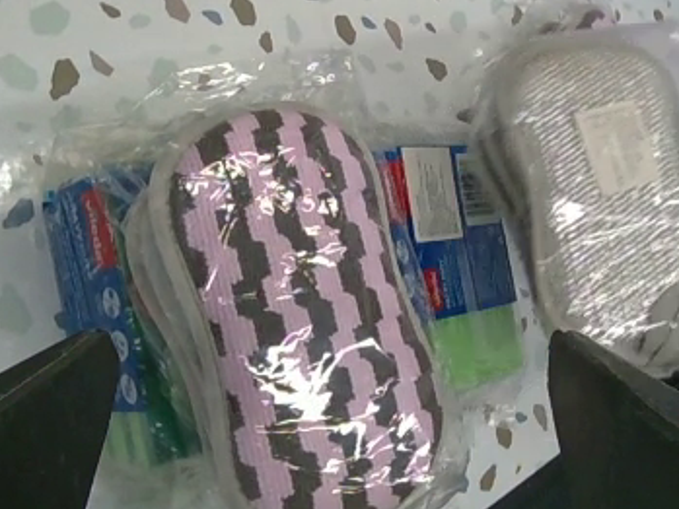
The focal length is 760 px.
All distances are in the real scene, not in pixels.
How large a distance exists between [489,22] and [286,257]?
0.35m

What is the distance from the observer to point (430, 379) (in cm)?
28.8

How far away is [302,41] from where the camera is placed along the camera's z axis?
42.8 cm

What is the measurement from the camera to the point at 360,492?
0.864ft

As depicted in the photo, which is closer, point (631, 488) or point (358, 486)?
point (631, 488)

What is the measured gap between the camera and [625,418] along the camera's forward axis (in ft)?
0.34

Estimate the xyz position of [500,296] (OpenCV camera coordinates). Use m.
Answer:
(0.089, 0.023, 0.414)

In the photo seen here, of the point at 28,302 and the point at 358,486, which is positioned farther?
the point at 28,302

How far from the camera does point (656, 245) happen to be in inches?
12.85

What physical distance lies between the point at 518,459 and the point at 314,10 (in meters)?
0.31

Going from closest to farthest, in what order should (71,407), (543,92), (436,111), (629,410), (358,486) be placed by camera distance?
(629,410) < (71,407) < (358,486) < (543,92) < (436,111)

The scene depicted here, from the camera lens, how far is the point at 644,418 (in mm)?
96

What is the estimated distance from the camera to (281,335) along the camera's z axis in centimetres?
25.5

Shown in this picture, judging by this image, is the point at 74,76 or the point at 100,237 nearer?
the point at 100,237

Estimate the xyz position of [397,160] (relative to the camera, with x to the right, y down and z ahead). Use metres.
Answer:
(0.029, -0.046, 0.368)

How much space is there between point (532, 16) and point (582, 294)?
32.5cm

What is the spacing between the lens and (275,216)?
0.843 ft

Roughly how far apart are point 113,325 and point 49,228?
0.209 feet

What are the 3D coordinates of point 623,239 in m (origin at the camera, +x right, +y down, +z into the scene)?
(0.124, -0.006, 0.325)

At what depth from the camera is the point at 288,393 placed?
0.834 ft

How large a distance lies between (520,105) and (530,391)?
246 mm

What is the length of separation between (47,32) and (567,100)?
235 millimetres

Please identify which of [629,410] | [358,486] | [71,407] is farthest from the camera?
[358,486]
